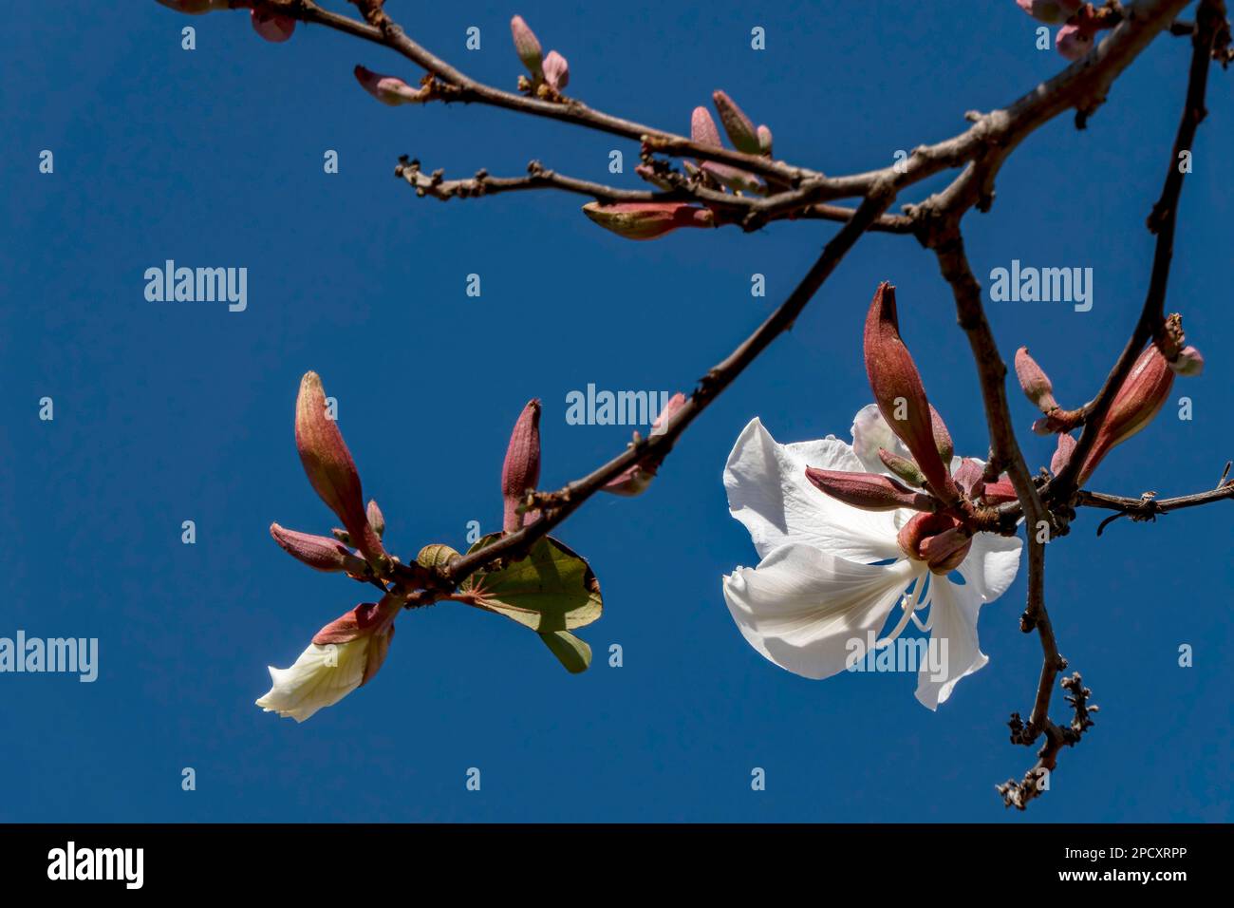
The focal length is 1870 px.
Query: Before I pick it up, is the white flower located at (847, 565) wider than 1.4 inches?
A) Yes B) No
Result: A) Yes
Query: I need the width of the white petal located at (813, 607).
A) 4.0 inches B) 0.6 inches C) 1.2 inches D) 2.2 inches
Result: C) 1.2 inches
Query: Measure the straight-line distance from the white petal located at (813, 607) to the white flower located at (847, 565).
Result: 0.5 inches
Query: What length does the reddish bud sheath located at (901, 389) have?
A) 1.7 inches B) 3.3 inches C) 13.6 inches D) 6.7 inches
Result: A) 1.7 inches
